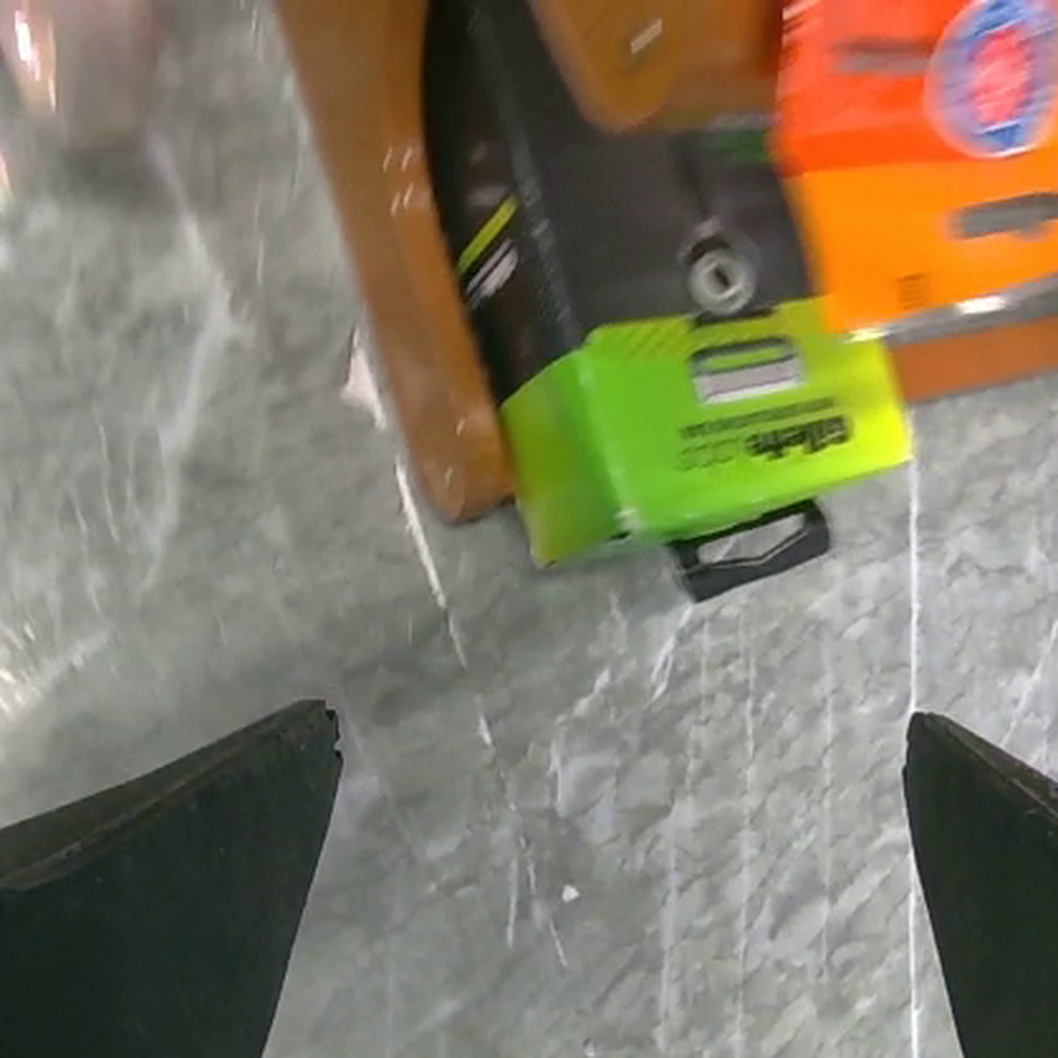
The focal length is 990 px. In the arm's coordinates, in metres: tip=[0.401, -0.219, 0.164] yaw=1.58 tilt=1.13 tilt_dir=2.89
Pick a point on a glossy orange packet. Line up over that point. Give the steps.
Glossy orange packet: pixel (955, 165)
Where the gripper would land: (381, 754)
Offset right in the picture ≈ 0.037 m
Offset up in the picture ≈ 0.086 m
Picture right, in the arm's axes = (cos(yaw), sin(yaw)) = (cos(1.58), sin(1.58)) = (-0.009, 1.000)
Picture up, in the arm's axes = (-sin(yaw), cos(yaw)) = (-1.000, -0.009)
Move = offset right · picture right + offset up · picture up = 0.037 · (-0.009, 1.000) + 0.086 · (-1.000, -0.009) = (-0.086, 0.036) m
Target = tip + move = (0.401, -0.219) + (-0.086, 0.036) = (0.315, -0.183) m
Length of the move = √((-0.086)² + 0.036²) = 0.093 m
Lined up before the move (within 0.02 m)? 0.093 ≥ 0.02, so no
